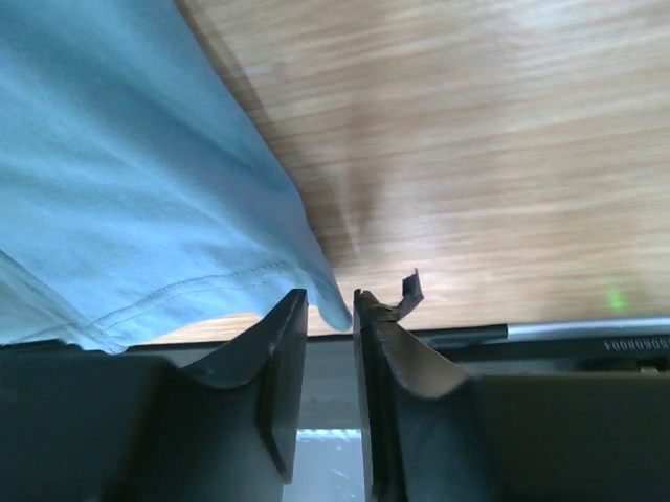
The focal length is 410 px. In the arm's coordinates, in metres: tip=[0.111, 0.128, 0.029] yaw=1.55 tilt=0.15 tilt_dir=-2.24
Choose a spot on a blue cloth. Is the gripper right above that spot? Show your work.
Blue cloth: pixel (152, 220)
Where the gripper would land: (332, 279)
Error right in the picture ≈ -0.067 m
Error up in the picture ≈ 0.020 m
Picture right, in the arm's axes = (cos(yaw), sin(yaw)) = (cos(1.55), sin(1.55)) = (0.021, 1.000)
Picture up, in the arm's axes = (-sin(yaw), cos(yaw)) = (-1.000, 0.021)
Move = error right × picture right + error up × picture up = -0.067 × (0.021, 1.000) + 0.020 × (-1.000, 0.021) = (-0.021, -0.067) m
Target = tip + move = (0.111, 0.128) + (-0.021, -0.067) = (0.090, 0.061) m
Length of the move = √((-0.021)² + (-0.067)²) = 0.070 m
Lined up (within 0.02 m)? 0.070 ≥ 0.02, so no
